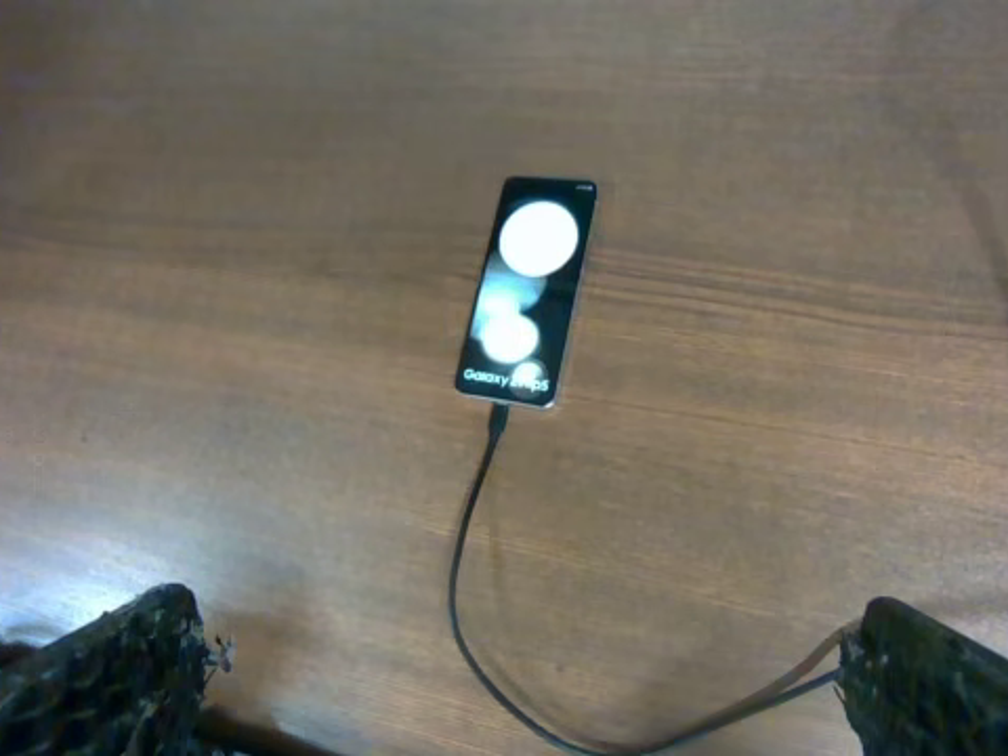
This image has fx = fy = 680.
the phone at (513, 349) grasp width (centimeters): 7.2
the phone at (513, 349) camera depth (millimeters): 467
